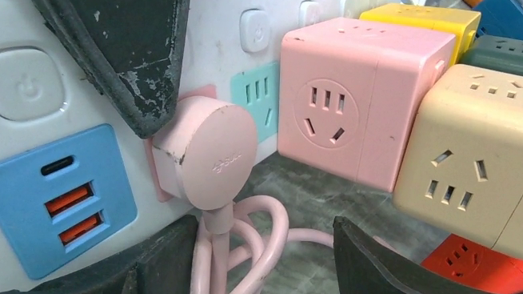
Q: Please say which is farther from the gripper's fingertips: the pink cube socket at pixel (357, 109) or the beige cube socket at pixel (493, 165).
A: the beige cube socket
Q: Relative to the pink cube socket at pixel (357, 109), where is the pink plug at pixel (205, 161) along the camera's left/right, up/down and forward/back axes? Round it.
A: left by 5 cm, then down by 2 cm, then back by 3 cm
